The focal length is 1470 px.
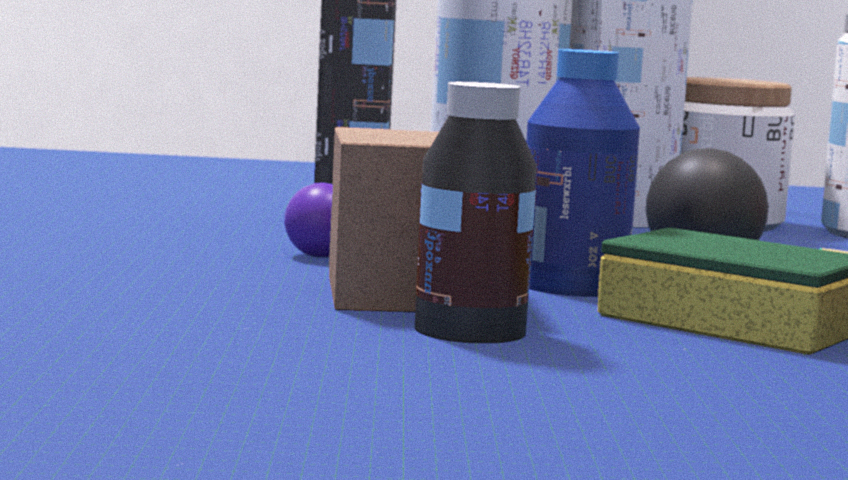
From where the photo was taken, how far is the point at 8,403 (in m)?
0.484

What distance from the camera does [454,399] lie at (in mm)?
517

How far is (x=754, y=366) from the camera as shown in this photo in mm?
590

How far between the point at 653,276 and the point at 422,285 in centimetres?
10.9

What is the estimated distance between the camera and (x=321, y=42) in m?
0.881

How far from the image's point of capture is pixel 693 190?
0.783 meters

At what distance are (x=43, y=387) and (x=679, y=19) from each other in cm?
56.2

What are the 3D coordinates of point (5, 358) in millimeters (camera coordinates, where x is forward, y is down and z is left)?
(542, 44, 154)

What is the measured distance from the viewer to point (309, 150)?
3906mm

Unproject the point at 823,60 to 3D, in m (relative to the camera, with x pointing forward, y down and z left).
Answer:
(4.015, -0.490, -1.090)

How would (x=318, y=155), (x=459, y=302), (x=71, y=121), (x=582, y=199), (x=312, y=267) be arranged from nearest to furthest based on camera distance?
(x=459, y=302) < (x=582, y=199) < (x=312, y=267) < (x=318, y=155) < (x=71, y=121)

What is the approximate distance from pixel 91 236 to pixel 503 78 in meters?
0.278

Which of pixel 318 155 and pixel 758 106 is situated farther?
pixel 758 106

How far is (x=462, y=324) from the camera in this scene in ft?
1.981

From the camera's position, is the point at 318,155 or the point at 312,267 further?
the point at 318,155

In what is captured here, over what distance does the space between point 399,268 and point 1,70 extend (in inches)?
112.29

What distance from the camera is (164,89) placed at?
359.5 centimetres
